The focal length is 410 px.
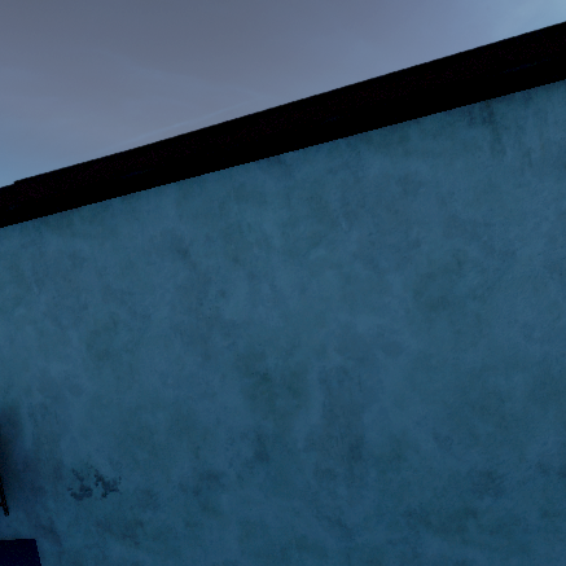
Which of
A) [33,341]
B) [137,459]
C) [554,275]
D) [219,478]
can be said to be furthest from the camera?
[33,341]

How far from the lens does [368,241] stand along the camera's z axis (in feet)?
8.72

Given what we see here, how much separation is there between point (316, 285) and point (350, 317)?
1.02 ft

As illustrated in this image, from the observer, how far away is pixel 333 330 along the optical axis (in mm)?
2724

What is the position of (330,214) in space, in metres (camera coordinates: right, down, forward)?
(0.32, -0.43, 2.73)

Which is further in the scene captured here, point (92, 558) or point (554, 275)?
point (92, 558)

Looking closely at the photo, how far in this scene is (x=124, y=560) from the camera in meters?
3.23

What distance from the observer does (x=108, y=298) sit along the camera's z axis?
128 inches

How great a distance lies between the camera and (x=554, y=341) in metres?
2.33

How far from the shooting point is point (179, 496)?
3.08m

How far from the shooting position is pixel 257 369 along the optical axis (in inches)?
114

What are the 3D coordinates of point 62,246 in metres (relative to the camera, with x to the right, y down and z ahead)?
(-1.68, -0.26, 3.36)

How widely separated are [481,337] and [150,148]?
2.52m

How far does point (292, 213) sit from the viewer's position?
2.81 meters

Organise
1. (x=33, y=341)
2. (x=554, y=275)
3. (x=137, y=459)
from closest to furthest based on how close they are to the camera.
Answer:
(x=554, y=275) → (x=137, y=459) → (x=33, y=341)

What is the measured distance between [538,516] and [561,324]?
3.94 feet

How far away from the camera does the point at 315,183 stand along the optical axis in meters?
2.76

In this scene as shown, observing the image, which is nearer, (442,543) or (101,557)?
(442,543)

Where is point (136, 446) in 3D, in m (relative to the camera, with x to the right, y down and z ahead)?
(-1.13, 1.28, 3.19)

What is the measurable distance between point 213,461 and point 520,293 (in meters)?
2.39

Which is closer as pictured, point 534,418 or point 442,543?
point 534,418

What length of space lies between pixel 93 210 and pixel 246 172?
1.24 meters

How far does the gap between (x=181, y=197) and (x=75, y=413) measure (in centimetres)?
193
